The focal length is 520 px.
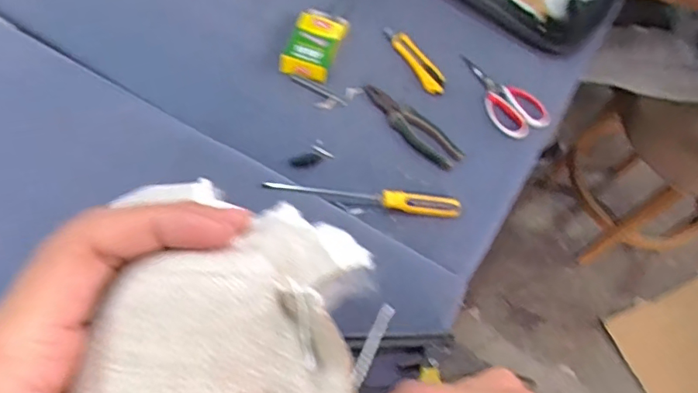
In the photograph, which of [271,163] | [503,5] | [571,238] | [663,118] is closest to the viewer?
[271,163]

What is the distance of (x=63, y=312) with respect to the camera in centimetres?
14.2

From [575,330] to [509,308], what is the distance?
20.1 cm

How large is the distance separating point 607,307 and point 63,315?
5.582ft

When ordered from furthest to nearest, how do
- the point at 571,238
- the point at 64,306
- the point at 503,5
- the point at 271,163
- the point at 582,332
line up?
the point at 571,238 → the point at 582,332 → the point at 503,5 → the point at 271,163 → the point at 64,306

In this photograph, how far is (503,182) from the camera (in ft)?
2.771

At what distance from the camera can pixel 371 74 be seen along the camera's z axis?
3.096ft

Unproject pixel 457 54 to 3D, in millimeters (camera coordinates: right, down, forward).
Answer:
(211, -274, 999)

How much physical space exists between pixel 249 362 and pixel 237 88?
29.11 inches

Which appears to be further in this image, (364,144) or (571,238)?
(571,238)

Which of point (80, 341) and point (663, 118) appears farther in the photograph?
point (663, 118)

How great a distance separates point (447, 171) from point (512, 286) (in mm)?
861

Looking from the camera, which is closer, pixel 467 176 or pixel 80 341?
pixel 80 341

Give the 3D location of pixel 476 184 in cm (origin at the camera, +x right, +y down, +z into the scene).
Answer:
(20.1, -1.9, 81.4)

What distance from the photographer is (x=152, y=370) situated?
0.146 meters

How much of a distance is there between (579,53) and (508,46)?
19.1 centimetres

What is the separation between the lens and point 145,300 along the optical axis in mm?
149

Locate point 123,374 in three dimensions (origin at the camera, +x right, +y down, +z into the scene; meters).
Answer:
(-0.063, 0.050, 0.145)

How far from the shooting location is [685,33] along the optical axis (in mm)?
1366

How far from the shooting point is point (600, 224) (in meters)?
1.562

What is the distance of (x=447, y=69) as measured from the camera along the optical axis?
3.058ft

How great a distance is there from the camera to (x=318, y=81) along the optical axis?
88.0 cm

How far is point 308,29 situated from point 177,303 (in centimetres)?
82.1
